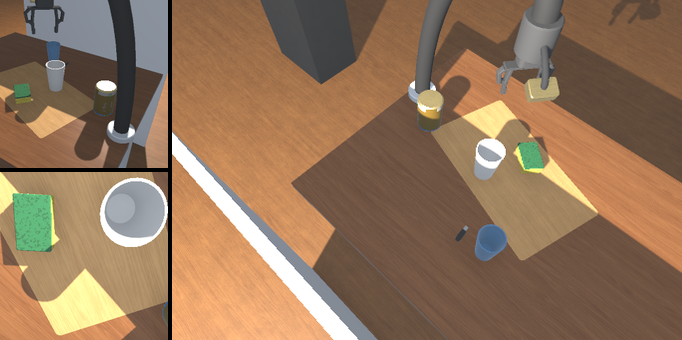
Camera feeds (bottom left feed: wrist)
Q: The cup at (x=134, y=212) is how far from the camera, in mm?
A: roughly 326 mm
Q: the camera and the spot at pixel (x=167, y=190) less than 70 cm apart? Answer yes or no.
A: yes
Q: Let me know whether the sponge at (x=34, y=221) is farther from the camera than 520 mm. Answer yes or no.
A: no
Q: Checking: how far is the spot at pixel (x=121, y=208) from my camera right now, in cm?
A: roughly 32.5 cm
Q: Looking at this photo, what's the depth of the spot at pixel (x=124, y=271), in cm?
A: roughly 36.0 cm
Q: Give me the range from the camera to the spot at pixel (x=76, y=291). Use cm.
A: roughly 37.6 cm
